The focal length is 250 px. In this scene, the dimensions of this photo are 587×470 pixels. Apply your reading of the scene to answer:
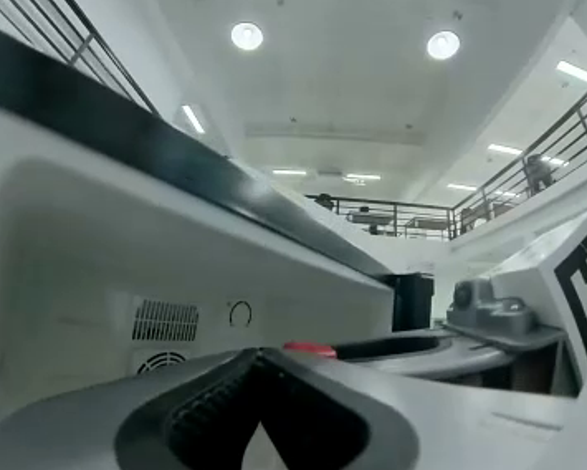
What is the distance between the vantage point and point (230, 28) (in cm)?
389.0

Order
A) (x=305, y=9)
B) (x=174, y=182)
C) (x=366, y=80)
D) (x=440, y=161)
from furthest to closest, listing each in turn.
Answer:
(x=440, y=161) → (x=366, y=80) → (x=305, y=9) → (x=174, y=182)

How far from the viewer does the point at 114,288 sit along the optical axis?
0.219 metres

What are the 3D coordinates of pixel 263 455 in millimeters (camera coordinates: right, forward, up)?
(-38, 339, -372)

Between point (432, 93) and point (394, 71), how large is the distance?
109.0 cm

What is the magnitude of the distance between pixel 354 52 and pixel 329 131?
8.023 ft

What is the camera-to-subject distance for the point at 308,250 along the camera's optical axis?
147mm

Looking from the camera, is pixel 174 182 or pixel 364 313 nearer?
pixel 174 182

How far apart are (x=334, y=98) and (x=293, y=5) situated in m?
2.393

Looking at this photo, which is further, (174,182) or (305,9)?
(305,9)

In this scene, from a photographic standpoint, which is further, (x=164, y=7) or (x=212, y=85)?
(x=212, y=85)

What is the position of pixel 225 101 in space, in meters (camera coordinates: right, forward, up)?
(-1.662, 5.684, 3.417)

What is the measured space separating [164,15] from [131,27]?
2.762 feet

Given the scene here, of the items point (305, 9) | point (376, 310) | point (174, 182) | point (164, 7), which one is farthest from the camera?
point (305, 9)

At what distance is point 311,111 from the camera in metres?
5.987

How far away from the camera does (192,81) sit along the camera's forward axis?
14.694 feet

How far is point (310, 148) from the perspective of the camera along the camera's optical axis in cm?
736.5

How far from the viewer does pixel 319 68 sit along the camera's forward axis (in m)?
4.772

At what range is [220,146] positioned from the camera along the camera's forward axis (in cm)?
658.6

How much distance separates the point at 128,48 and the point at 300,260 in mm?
4329

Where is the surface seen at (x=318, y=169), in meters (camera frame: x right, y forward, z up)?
(0.876, 8.410, 2.242)

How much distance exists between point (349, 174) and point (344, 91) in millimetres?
3419

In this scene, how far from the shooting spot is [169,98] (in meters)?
3.985
